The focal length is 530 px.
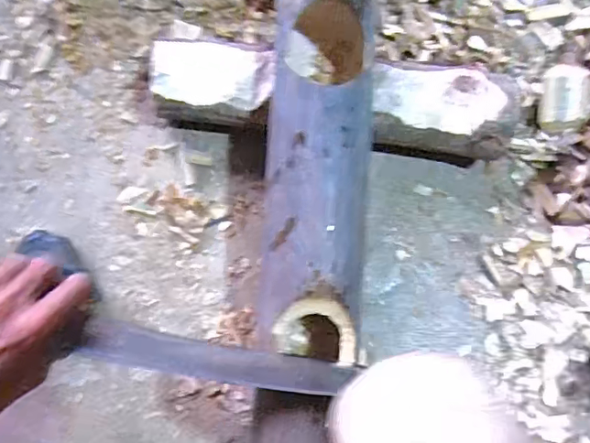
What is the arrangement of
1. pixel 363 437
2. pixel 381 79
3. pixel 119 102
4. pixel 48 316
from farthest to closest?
pixel 119 102, pixel 381 79, pixel 48 316, pixel 363 437

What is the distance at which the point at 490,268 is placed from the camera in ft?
1.579

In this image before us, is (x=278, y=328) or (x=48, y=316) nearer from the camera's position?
(x=48, y=316)

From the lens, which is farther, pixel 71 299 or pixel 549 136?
pixel 549 136

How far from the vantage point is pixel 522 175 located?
503mm

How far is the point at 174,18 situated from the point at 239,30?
6.0 cm

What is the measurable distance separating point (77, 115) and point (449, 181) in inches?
13.51

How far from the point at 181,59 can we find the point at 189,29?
0.081m

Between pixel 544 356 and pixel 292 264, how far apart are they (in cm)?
25.7

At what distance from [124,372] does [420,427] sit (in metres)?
0.322

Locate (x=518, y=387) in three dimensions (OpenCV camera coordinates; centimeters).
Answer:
(19.5, 14.5, 46.4)

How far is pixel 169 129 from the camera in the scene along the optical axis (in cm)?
47.7

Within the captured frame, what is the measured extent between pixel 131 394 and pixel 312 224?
22.2cm

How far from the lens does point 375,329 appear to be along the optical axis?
47.3 cm

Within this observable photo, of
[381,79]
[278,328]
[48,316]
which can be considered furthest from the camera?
[381,79]

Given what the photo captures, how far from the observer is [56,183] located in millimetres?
467

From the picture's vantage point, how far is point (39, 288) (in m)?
0.336

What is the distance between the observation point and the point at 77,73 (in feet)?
1.570

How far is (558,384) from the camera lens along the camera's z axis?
0.465 m

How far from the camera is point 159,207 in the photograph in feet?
1.543

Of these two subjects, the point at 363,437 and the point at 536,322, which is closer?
the point at 363,437

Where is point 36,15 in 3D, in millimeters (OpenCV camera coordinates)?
(-231, -185, 477)

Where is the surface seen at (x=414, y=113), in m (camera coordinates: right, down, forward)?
(0.098, -0.089, 0.439)
